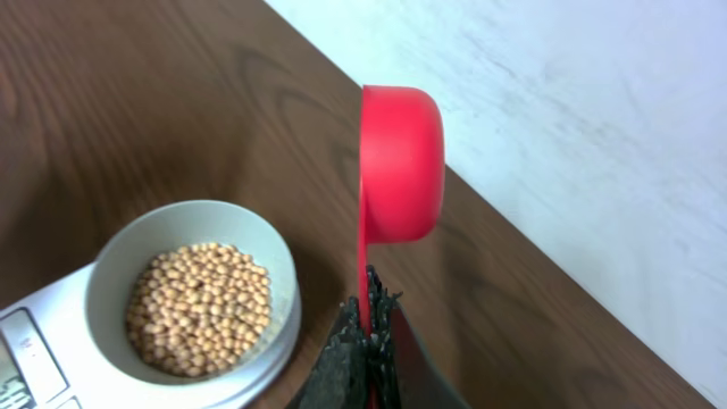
From this vantage point, how far off is the spot at (x=600, y=315), in millimeters? A rough figure will do. Leave out the unit.
391

Depth-wise, how much farther is the spot at (x=595, y=386) than the spot at (x=262, y=317), in millimeters? A rough figure will do. Leave out the unit.
88

does the spot at (x=142, y=359) sit closer to the lens than the spot at (x=520, y=91) does
Return a boolean.
True

